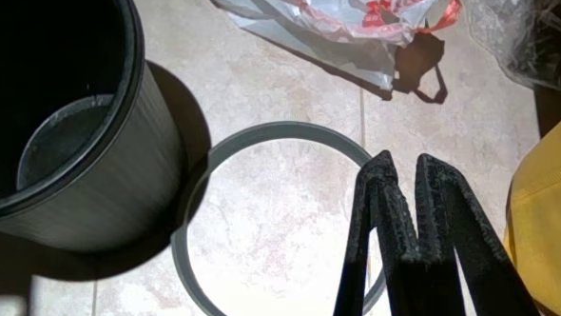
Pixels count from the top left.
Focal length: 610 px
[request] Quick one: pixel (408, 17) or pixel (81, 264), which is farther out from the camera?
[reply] pixel (81, 264)
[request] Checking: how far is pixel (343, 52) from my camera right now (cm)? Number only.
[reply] 69.2
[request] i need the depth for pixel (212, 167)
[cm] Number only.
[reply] 73.4
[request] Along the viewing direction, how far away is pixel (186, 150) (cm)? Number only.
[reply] 74.6
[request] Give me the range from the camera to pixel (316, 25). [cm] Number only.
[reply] 66.0
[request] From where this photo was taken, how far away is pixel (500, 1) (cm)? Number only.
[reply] 75.5
